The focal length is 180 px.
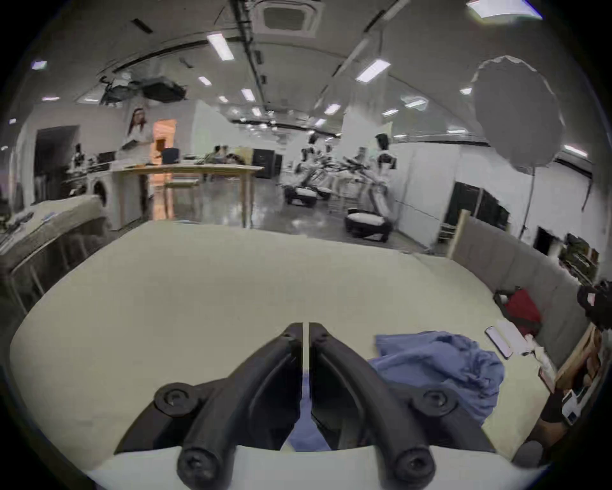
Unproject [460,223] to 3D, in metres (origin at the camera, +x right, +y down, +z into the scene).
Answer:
(1.091, -0.154, 0.978)

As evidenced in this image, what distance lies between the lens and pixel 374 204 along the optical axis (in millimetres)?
2451

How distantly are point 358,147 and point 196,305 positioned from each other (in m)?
6.014

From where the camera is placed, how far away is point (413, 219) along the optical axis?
281.8cm

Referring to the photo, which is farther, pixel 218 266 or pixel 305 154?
pixel 305 154

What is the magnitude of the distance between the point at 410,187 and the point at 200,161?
3332 mm

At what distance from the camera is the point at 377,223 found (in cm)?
234.2

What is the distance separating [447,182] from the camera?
208.8 cm

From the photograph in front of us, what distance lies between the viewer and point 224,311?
0.393m

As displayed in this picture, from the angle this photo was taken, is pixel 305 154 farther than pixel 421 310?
Yes

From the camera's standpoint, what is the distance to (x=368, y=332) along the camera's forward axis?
0.408 meters

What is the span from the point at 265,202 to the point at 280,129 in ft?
16.196

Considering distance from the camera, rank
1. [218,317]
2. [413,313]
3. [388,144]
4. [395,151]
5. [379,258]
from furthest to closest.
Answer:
1. [395,151]
2. [388,144]
3. [379,258]
4. [413,313]
5. [218,317]

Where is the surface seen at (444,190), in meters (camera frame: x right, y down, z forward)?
(2.101, -0.837, 2.162)

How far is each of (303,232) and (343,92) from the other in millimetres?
6955

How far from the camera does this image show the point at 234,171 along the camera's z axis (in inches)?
55.44

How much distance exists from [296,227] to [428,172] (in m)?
2.396

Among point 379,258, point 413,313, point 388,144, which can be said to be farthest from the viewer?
point 388,144

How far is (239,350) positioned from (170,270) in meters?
0.379

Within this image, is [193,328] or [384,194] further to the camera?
[384,194]

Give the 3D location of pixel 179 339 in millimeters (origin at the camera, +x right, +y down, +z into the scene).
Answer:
(-262, 195, 282)

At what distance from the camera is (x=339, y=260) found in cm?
77.0

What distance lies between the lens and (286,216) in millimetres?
3073
